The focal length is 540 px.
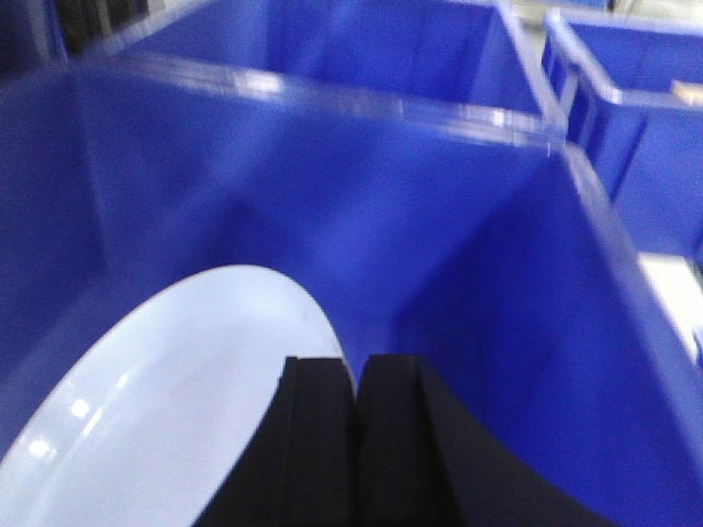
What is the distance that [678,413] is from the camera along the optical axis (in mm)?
187

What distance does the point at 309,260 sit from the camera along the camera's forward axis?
422 mm

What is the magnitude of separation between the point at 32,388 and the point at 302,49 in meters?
0.598

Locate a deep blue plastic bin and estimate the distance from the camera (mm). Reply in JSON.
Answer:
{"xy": [483, 221], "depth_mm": 386}

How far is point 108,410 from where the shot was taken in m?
0.262

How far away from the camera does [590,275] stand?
27.1 cm

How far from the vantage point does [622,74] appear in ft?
2.554

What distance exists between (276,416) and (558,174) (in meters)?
0.293

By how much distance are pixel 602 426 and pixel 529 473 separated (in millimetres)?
188

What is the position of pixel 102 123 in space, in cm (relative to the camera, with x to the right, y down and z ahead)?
(-17.8, -8.8, 39.3)

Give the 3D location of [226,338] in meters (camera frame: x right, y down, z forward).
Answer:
(-0.060, 0.046, 0.266)

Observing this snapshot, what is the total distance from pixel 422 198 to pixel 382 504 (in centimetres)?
31.7

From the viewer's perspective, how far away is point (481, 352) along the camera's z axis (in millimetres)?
417

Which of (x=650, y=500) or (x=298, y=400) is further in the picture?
(x=650, y=500)

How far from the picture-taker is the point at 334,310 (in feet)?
1.455

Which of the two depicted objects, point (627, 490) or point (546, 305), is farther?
point (546, 305)

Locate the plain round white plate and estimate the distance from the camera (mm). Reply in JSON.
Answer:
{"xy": [164, 417], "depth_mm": 256}

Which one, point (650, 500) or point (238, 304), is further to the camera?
point (238, 304)

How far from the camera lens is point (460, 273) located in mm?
416
